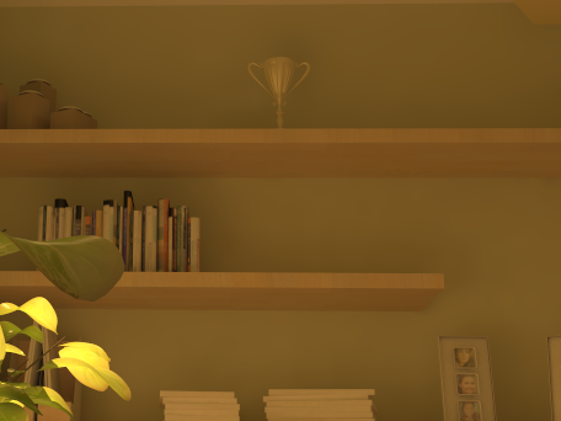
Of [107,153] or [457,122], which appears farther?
[457,122]

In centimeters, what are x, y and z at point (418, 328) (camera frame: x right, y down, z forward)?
(39, 33, 316)

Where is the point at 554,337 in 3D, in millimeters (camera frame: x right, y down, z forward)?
(722, 340, 3015)

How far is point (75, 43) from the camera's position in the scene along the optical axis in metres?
3.34

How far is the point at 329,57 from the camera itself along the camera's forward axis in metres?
3.38

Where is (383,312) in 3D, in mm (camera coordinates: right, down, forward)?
(289, 290, 3165)

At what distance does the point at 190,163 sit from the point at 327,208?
0.43 meters

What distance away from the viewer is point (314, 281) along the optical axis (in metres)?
2.87

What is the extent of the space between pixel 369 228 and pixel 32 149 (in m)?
1.00

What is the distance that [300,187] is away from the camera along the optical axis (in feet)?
10.7

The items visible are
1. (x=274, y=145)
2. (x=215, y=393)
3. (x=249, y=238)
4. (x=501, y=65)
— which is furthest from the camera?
(x=501, y=65)

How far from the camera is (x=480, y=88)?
338cm

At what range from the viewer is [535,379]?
10.3 feet

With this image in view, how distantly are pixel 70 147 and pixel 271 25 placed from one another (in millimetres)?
803

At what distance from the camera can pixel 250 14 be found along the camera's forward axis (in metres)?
3.41

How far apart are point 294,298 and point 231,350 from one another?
26 cm

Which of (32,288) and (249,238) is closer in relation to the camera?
(32,288)

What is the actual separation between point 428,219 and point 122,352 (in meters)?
0.97

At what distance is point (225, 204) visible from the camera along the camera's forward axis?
3225 millimetres

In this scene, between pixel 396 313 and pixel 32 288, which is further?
pixel 396 313

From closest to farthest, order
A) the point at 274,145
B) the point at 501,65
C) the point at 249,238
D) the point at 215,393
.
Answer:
the point at 215,393 < the point at 274,145 < the point at 249,238 < the point at 501,65

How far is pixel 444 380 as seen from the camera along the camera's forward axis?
9.72ft

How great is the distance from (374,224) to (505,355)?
51 cm
